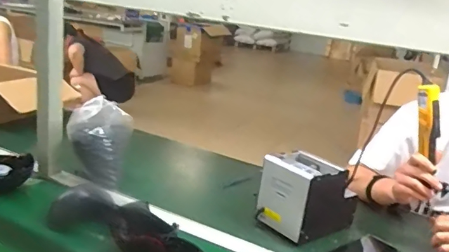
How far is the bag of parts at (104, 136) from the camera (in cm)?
106.1
